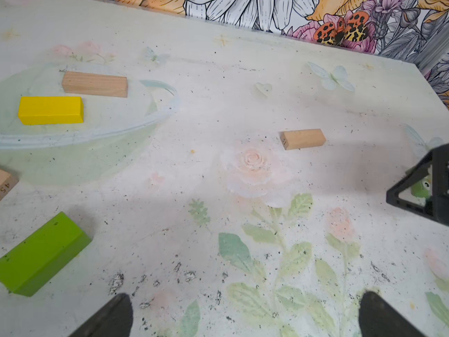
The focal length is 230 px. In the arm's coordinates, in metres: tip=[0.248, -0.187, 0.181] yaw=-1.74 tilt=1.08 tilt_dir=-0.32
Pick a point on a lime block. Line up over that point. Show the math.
Lime block: pixel (39, 253)
Going straight down, the gripper lands at: (196, 329)
Gap right in the picture ≈ -0.140 m
Gap up in the picture ≈ 0.049 m
Picture right, in the arm's axes = (cos(yaw), sin(yaw)) = (cos(-1.74), sin(-1.74)) = (-0.168, -0.986)
Picture up, in the arm's axes = (-sin(yaw), cos(yaw)) = (0.986, -0.168)
Move = gap right × picture right + gap up × picture up = -0.140 × (-0.168, -0.986) + 0.049 × (0.986, -0.168) = (0.072, 0.130) m
Goal = tip + move = (0.248, -0.187) + (0.072, 0.130) = (0.320, -0.057) m
Distance to move = √(0.072² + 0.130²) = 0.149 m
Lined up already (within 0.02 m)? 0.149 ≥ 0.02, so no
